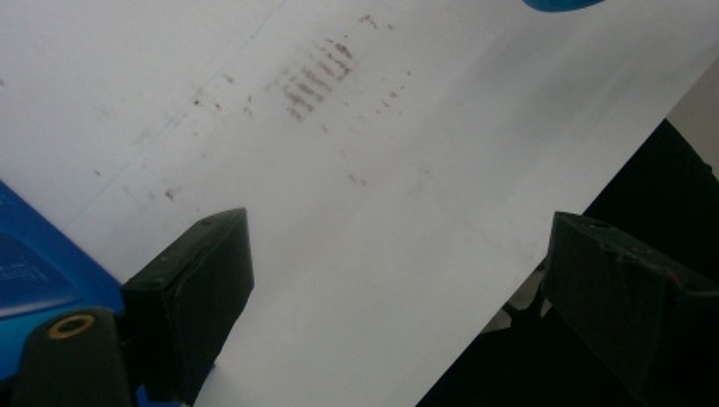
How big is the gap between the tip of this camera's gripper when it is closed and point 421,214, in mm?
193

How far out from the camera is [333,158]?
299 millimetres

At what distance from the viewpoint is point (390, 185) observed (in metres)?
0.301

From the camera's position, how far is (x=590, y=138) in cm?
31.5

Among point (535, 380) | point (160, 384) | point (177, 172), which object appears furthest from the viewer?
point (535, 380)

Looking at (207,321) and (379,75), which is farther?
(379,75)

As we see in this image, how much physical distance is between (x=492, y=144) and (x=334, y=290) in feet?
0.583

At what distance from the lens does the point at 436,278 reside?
11.84 inches

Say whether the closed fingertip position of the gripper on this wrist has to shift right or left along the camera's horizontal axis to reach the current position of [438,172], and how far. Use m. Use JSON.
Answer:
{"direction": "right", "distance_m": 0.055}

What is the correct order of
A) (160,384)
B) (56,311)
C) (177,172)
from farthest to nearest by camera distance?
(177,172), (56,311), (160,384)

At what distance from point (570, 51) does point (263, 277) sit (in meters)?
0.322

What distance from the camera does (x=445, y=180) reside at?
304 mm

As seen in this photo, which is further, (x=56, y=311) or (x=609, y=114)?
(x=609, y=114)

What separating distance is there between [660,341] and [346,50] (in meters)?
0.290

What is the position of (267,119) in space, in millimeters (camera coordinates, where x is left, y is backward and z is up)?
(75, -296, 68)

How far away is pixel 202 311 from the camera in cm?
7.4

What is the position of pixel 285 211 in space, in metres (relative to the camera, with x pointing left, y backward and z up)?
(0.059, -0.295, -0.006)

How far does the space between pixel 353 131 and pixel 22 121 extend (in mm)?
258

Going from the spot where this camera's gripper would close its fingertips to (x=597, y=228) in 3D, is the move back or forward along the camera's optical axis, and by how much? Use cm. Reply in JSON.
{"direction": "back", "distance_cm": 3.0}

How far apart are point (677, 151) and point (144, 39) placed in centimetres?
56.9

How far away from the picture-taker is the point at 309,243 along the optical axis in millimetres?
295

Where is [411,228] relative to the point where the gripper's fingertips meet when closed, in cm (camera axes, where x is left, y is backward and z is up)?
(-3.2, -18.7, -1.2)

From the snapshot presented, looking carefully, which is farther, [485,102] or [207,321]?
[485,102]

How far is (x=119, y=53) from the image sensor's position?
29.1 centimetres

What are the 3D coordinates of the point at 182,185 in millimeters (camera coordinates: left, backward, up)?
(140, -290, 14)

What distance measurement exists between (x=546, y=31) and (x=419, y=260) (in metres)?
0.226

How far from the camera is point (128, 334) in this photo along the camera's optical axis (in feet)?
0.213
